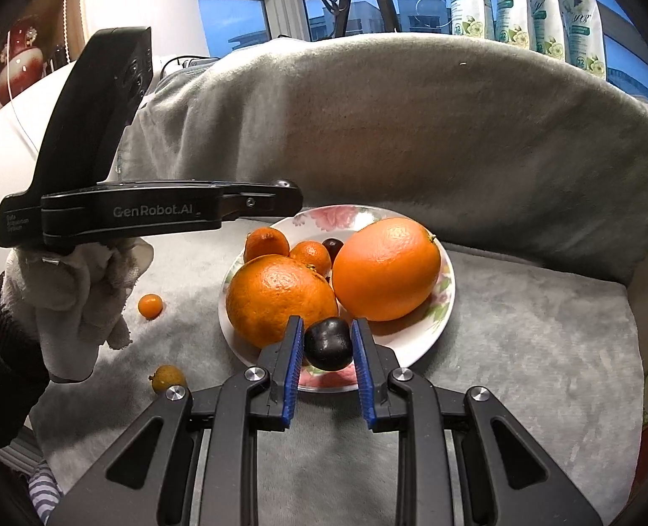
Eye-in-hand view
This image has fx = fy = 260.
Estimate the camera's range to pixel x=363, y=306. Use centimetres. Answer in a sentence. It's roughly 15.4 cm from the lens.
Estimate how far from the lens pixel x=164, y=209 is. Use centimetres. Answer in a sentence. Pixel x=164, y=209 sits about 8.0 cm away.
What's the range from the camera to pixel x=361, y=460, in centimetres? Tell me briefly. Around 11.7 cm.
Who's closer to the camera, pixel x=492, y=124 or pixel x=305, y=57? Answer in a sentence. The nearer one is pixel x=492, y=124.
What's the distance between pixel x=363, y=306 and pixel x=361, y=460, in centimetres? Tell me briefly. 9.6 cm
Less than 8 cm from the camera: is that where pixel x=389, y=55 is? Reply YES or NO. NO
